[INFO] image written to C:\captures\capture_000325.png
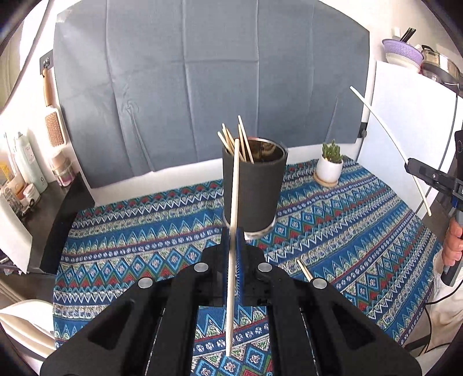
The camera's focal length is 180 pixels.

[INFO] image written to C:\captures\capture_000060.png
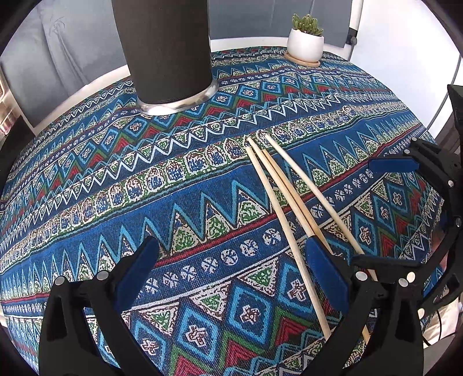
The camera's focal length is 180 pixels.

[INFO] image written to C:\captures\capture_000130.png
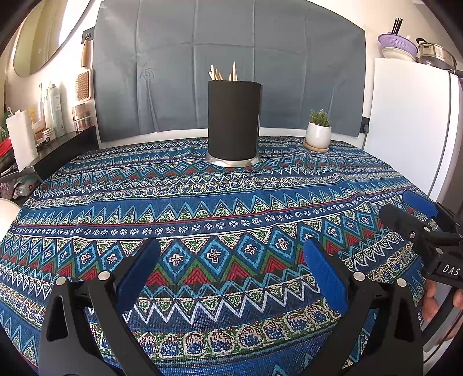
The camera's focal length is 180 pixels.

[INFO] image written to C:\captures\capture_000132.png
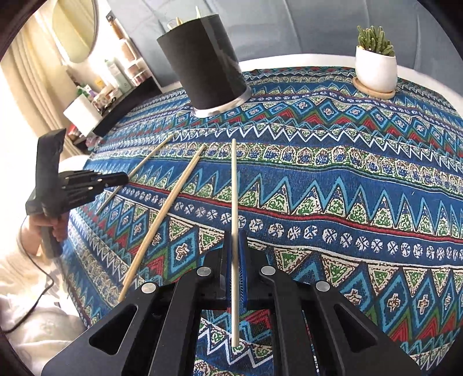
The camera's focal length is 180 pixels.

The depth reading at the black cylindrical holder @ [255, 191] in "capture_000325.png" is 10.9 inches.
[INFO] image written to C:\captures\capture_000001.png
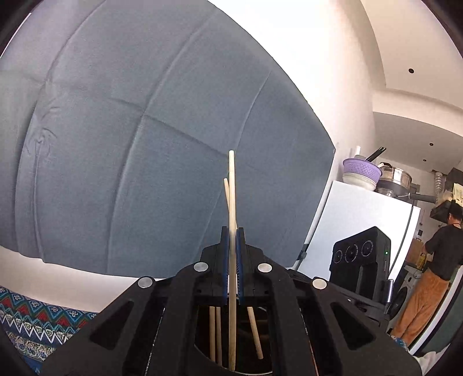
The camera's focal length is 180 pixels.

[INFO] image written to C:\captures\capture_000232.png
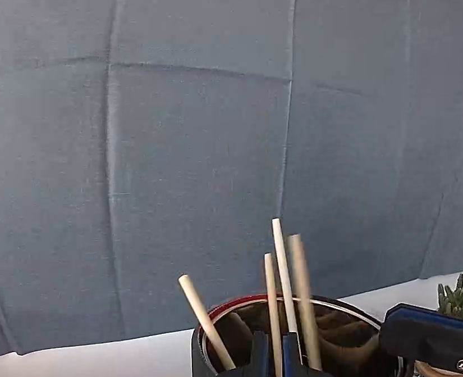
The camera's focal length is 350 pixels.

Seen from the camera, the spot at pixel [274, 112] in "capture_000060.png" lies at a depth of 7.2 inches.
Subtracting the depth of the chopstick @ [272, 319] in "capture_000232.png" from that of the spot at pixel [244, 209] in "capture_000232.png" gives 9.0 inches.
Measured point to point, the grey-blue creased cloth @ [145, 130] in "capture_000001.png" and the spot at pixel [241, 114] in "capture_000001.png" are 8.1 inches apart.
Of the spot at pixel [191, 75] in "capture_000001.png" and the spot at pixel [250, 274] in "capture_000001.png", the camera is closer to the spot at pixel [250, 274] in "capture_000001.png".
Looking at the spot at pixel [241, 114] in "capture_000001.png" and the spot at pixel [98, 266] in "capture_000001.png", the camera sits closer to the spot at pixel [98, 266] in "capture_000001.png".
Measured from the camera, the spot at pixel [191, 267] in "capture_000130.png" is 5.9 inches away.
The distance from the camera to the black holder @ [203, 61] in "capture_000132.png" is 8.2 inches.
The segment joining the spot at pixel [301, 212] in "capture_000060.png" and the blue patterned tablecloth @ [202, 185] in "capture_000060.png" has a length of 3.1 inches.
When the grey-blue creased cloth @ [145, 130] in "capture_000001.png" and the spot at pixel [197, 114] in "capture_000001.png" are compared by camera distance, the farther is the spot at pixel [197, 114] in "capture_000001.png".
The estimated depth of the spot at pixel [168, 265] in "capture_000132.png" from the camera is 5.8 inches.
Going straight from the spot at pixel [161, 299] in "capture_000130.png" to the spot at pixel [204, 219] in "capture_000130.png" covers 4.4 inches.
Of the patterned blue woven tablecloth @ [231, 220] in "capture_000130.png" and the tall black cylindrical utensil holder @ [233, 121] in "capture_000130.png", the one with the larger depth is the tall black cylindrical utensil holder.
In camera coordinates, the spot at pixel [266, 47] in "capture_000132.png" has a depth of 14.5 inches.
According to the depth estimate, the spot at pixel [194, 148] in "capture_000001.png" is 12.5 inches from the camera.
